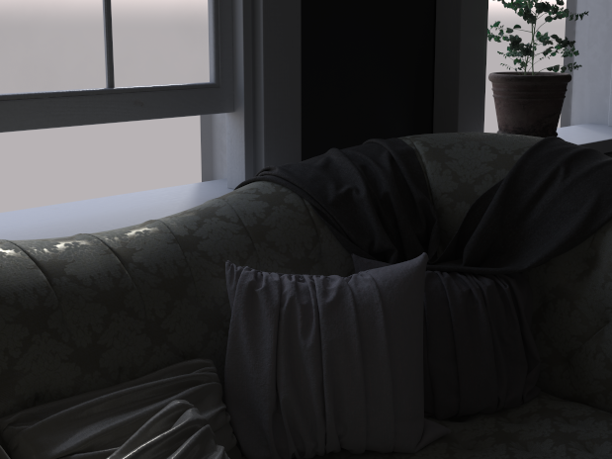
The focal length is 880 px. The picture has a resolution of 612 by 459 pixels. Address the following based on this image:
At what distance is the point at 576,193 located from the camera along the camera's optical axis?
2491 millimetres

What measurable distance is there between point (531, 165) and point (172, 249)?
108cm

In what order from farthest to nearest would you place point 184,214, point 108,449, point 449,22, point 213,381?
point 449,22 > point 184,214 > point 213,381 > point 108,449

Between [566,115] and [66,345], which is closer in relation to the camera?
[66,345]

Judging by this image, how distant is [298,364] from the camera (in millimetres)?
2099

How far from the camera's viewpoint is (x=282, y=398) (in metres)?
2.06

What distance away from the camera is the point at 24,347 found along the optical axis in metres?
1.86

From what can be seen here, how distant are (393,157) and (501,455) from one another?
3.06 feet

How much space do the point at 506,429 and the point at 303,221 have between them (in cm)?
77

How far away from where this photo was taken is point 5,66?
2.43m

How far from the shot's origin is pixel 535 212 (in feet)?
8.32

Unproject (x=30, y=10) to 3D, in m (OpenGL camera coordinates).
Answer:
(-0.78, 0.62, -2.45)

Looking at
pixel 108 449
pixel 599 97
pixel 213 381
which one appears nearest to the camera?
pixel 108 449

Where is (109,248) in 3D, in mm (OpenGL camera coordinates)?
(-480, -47, -2141)

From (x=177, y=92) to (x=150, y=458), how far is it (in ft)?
4.65

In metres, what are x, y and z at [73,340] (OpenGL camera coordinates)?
(-0.51, -0.25, -1.95)

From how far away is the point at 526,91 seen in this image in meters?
3.90

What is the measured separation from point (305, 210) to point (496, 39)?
6.67 ft

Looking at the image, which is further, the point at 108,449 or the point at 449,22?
the point at 449,22

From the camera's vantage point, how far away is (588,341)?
2473mm

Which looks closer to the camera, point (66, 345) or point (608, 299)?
point (66, 345)

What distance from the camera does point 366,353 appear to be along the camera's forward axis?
2.11 meters

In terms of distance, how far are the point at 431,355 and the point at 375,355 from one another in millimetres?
255
